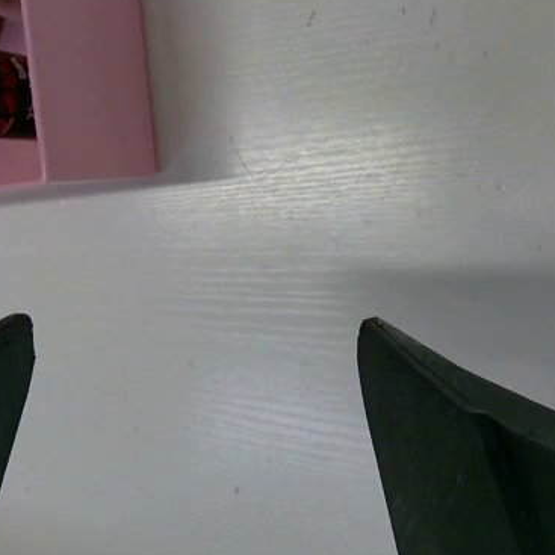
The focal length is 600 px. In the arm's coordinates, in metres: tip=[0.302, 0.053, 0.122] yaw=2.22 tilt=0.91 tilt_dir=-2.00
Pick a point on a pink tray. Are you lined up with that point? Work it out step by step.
Pink tray: pixel (79, 37)
Spot straight below the gripper: (340, 277)
Gap right in the picture: about -0.091 m
Gap up in the picture: about 0.095 m
Picture right, in the arm's axes = (cos(yaw), sin(yaw)) = (cos(2.22), sin(2.22)) = (-0.605, 0.797)
Picture up, in the arm's axes = (-sin(yaw), cos(yaw)) = (-0.797, -0.605)
Move = gap right * picture right + gap up * picture up = -0.091 * (-0.605, 0.797) + 0.095 * (-0.797, -0.605) = (-0.021, -0.130) m
New position = tip + move = (0.302, 0.053) + (-0.021, -0.130) = (0.281, -0.077) m
Distance to move = sqrt((-0.021)^2 + (-0.130)^2) = 0.132 m
Lined up (within 0.02 m)? 0.132 >= 0.02, so no
